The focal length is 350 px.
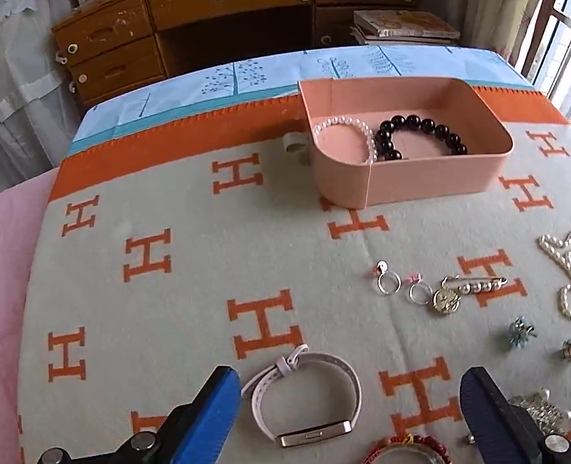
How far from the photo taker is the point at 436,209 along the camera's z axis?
268 millimetres

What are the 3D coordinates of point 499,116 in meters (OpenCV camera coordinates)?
(0.244, -0.148, 0.340)

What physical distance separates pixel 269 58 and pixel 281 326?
1.280 ft

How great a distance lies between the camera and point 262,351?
0.217 metres

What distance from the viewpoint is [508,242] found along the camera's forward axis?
241 millimetres

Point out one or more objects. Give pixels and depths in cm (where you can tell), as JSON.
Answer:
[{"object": "blanket", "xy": [191, 215], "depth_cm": 29.3}, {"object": "beaded pin", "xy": [480, 286], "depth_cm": 21.7}, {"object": "black bead bracelet", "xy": [418, 134]}, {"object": "pale pink watch band", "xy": [305, 398]}, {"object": "wooden desk", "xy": [235, 7], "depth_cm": 89.6}, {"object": "gold coin charm", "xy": [446, 302], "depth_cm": 21.6}]

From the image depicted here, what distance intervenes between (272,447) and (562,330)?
8.93 inches

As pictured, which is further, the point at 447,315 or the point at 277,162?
the point at 277,162

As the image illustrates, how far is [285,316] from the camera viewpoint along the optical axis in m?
0.229

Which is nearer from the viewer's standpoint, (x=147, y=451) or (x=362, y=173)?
(x=147, y=451)

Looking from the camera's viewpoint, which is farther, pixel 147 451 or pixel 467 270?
pixel 467 270

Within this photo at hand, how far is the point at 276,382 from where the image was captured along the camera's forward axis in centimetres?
20.4

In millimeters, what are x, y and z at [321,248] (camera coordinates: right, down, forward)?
(27, 12, 258)

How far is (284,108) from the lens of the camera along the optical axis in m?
0.369

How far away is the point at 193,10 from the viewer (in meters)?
0.883

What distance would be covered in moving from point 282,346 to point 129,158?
273 millimetres

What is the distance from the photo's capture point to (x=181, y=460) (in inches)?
2.57

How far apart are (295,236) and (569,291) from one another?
9.08 inches
